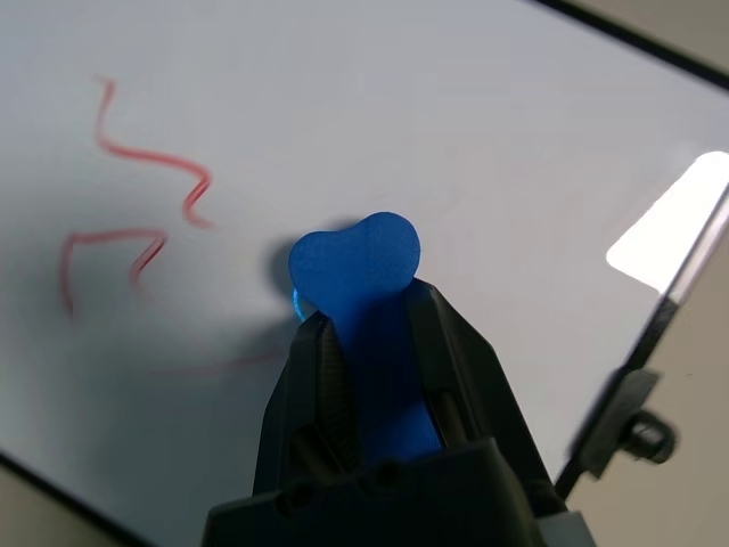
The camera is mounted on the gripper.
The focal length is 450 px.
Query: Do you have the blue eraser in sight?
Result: yes
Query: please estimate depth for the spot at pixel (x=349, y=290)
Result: 12.3cm
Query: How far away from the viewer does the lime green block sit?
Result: I can't spot any lime green block.
